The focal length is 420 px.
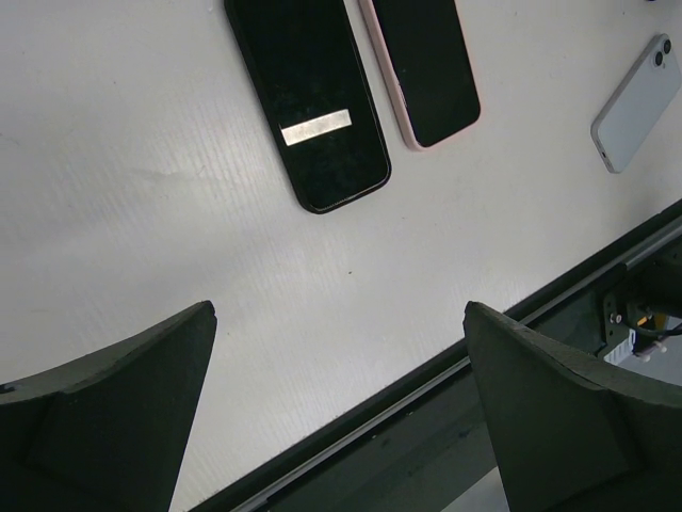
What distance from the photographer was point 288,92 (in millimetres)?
267

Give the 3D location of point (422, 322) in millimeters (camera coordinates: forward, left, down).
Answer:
(368, -69, 53)

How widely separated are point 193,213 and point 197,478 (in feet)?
0.623

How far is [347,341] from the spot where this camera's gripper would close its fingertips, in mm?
192

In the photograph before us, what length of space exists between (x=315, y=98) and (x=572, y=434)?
249 millimetres

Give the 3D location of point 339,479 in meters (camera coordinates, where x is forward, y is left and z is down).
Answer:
(0.355, 0.004, 0.185)

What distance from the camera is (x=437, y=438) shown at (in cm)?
40.0

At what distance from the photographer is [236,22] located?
24.6 centimetres

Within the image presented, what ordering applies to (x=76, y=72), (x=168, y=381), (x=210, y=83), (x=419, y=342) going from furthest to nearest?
(x=419, y=342)
(x=210, y=83)
(x=76, y=72)
(x=168, y=381)

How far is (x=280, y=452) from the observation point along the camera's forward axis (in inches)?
12.88

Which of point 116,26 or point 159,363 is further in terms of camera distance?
point 116,26

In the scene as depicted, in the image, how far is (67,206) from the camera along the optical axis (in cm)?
23.1

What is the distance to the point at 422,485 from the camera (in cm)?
40.3

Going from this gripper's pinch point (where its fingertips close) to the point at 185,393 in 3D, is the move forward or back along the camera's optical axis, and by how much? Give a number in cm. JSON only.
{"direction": "back", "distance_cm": 2.8}

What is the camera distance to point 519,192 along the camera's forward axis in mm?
393

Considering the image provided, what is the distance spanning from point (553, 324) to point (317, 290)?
0.288m

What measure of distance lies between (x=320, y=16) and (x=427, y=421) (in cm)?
34.4

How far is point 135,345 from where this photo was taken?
0.102 m

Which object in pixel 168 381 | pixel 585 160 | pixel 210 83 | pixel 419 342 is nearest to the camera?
pixel 168 381

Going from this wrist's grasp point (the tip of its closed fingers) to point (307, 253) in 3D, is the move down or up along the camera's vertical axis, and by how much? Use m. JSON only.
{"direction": "up", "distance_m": 0.024}

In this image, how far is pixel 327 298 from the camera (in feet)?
1.048

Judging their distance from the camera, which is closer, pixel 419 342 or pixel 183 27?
pixel 183 27

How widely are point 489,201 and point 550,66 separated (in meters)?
0.138

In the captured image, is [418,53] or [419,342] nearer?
[418,53]

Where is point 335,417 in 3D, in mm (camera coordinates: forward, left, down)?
(345, 7, 128)

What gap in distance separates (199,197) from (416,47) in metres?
0.187

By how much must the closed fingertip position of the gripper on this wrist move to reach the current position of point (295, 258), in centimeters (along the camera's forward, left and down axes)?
(15.1, 3.3, -2.0)
